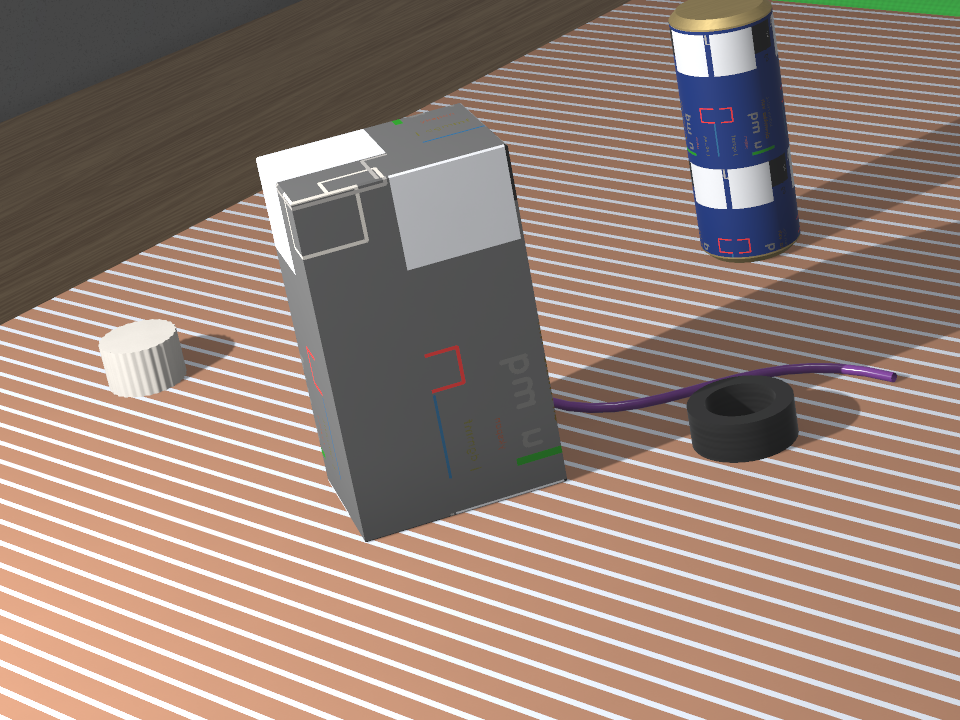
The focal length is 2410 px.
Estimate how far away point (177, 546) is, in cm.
108.4
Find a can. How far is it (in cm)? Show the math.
Pixel: (735, 128)
Edge pixels: (685, 135), (786, 122)
Size in pixels = √((786 - 685)² + (135 - 122)²) = 102 px
Physical size ≈ 5.2 cm
Depth = focal length · physical size / size in pixels = 2410 · 5.2 / 102 = 122.9 cm
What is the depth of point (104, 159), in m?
4.185
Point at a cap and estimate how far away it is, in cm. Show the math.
Pixel: (142, 358)
Edge pixels: (104, 368), (180, 348)
Size in pixels = √((180 - 104)² + (368 - 348)²) = 79 px
Physical size ≈ 4.0 cm
Depth = focal length · physical size / size in pixels = 2410 · 4.0 / 79 = 122.0 cm
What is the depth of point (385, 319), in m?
1.020
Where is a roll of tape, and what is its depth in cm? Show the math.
Pixel: (742, 418)
Edge pixels: (689, 426), (795, 411)
Size in pixels = √((795 - 689)² + (426 - 411)²) = 107 px
Physical size ≈ 4.7 cm
Depth = focal length · physical size / size in pixels = 2410 · 4.7 / 107 = 105.9 cm
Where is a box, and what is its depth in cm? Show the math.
Pixel: (415, 318)
Edge pixels: (375, 126), (462, 512)
Size in pixels = √((462 - 375)² + (512 - 126)²) = 396 px
Physical size ≈ 17.4 cm
Depth = focal length · physical size / size in pixels = 2410 · 17.4 / 396 = 105.9 cm
